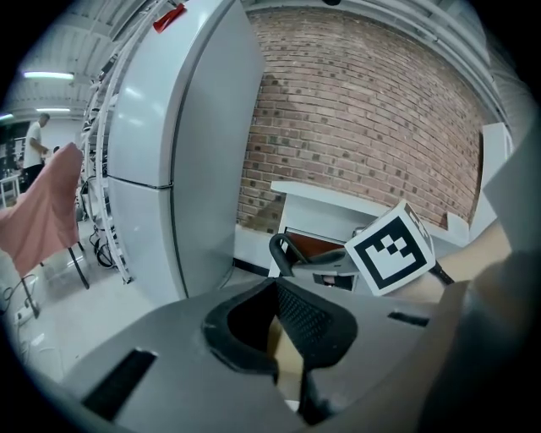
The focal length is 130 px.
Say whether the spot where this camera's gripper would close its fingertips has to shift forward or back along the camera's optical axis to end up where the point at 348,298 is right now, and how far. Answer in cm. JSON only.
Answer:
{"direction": "back", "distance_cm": 4.8}

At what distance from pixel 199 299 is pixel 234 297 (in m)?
0.023

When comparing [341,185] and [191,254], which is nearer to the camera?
[191,254]

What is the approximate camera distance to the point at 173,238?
359 millimetres

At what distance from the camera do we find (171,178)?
0.301 meters

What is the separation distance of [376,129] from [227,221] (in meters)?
1.080

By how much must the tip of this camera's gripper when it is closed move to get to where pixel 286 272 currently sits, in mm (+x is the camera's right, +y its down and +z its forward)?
(19, 51, 110)

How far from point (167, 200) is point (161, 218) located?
0.053m

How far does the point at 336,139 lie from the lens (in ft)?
2.110

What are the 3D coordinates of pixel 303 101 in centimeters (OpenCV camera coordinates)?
(19.9, -70.4, 61.5)

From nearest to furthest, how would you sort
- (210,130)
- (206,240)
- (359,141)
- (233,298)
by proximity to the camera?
(233,298), (210,130), (206,240), (359,141)

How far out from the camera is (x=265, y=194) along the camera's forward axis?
83.3 centimetres

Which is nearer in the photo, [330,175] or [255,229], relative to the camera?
[330,175]

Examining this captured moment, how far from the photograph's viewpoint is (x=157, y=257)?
13.48 inches

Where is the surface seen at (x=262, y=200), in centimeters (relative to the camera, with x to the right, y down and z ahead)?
(-6.1, -10.4, 84.9)

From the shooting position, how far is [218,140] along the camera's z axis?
0.452 metres

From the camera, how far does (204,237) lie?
54.0cm

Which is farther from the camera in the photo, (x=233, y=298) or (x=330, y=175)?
(x=330, y=175)

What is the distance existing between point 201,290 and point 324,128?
1.154 metres

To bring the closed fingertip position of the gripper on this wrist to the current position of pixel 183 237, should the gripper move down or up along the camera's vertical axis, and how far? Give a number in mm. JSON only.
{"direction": "down", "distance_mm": 26}

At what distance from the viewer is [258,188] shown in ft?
2.731

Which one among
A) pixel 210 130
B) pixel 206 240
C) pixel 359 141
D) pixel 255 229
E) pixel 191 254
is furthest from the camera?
pixel 255 229

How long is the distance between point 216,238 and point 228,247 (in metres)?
0.210

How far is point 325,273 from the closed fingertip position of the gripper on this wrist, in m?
0.080

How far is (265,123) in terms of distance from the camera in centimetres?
70.6

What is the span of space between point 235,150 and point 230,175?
13.0 centimetres

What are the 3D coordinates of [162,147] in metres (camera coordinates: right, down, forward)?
(-0.270, -0.169, 0.237)
